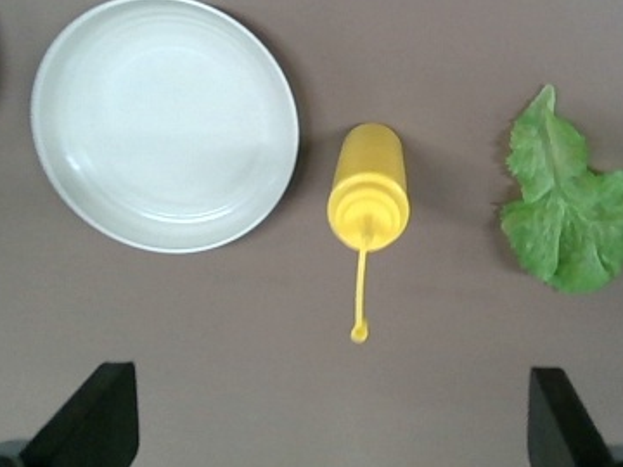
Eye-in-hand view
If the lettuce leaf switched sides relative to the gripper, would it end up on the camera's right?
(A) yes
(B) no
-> (B)
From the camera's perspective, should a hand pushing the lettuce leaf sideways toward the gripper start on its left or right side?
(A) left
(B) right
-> (B)
